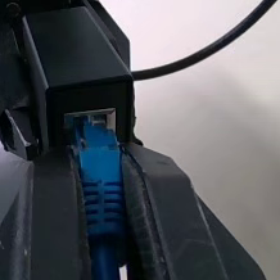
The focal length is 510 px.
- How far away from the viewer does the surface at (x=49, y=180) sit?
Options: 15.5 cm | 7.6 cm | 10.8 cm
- 7.6 cm
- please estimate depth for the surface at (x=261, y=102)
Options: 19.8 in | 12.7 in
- 12.7 in
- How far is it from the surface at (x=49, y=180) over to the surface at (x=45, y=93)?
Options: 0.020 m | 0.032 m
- 0.032 m
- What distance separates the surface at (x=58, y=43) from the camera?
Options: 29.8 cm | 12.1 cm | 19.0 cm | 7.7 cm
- 12.1 cm
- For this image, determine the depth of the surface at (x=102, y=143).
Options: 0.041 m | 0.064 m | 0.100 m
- 0.100 m
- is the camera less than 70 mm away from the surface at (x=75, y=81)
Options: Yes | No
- No
